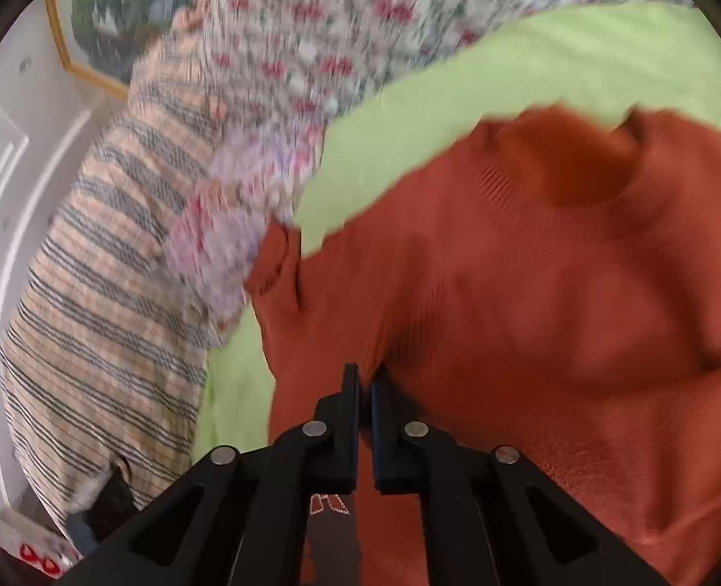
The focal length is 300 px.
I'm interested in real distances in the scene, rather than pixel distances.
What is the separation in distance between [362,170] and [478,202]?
0.181m

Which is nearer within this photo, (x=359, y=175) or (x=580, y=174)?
(x=580, y=174)

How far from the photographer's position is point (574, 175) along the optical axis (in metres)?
0.116

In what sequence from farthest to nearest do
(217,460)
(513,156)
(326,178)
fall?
(326,178), (513,156), (217,460)

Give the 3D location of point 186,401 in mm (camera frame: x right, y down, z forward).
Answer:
(-327, 203, 457)

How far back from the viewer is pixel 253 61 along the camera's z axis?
320 millimetres

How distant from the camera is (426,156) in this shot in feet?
0.784

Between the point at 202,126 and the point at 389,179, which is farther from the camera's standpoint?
the point at 202,126

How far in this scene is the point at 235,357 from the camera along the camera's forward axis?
430mm

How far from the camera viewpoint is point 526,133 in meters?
0.137

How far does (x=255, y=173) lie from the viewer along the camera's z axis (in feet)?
1.460

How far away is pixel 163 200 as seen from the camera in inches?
17.45

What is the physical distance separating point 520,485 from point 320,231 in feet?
1.146

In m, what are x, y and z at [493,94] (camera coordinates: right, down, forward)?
(0.110, -0.165, 0.185)

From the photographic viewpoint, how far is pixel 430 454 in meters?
0.060

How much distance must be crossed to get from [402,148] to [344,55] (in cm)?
16.4

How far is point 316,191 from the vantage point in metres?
0.407

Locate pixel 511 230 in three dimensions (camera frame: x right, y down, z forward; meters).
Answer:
(0.086, -0.036, 0.150)

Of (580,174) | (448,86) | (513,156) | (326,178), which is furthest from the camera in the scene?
(326,178)

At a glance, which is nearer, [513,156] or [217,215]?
[513,156]

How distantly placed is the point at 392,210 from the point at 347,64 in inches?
9.28

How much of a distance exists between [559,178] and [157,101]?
2.056 feet

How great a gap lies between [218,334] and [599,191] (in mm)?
570
